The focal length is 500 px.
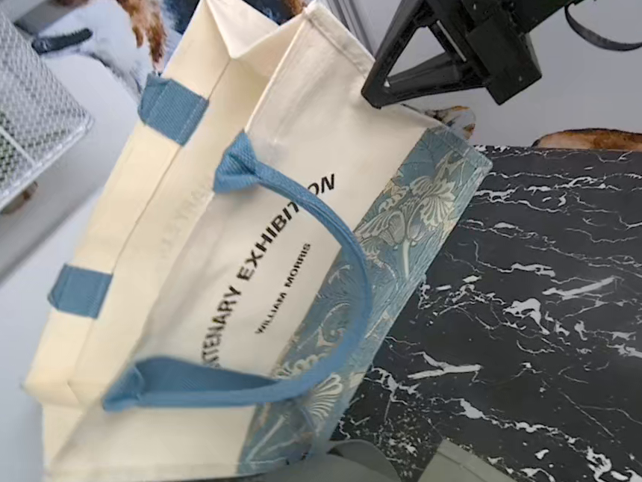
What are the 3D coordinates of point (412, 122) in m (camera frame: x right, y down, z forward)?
(0.071, -0.083, 0.379)

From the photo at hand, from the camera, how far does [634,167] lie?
0.578 m

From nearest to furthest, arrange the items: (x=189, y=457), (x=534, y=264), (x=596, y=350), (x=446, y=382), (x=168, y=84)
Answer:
(x=168, y=84)
(x=189, y=457)
(x=596, y=350)
(x=446, y=382)
(x=534, y=264)

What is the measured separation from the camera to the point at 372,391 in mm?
538

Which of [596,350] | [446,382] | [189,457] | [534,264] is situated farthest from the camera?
[534,264]

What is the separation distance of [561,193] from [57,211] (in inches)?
22.42

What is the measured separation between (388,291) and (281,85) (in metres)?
0.197

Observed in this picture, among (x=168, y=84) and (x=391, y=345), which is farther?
(x=391, y=345)

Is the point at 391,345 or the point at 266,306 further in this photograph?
the point at 391,345

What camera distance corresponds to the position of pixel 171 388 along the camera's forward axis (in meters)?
0.370

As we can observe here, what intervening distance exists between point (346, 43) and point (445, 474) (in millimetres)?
317

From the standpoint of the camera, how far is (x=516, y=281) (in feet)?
1.796

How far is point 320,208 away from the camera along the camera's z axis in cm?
32.9

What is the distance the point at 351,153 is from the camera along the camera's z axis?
371 mm

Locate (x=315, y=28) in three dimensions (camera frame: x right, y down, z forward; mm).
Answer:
(0, -120, 319)

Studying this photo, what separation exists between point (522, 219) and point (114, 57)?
0.492 metres

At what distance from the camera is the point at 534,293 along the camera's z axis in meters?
0.525

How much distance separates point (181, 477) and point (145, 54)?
0.426m

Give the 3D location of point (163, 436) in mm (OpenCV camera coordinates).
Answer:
(-113, 137, 389)

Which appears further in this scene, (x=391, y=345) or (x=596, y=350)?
(x=391, y=345)

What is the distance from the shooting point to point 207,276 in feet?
1.183

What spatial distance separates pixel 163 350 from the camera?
36.6cm

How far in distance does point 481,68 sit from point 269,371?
29.2 cm
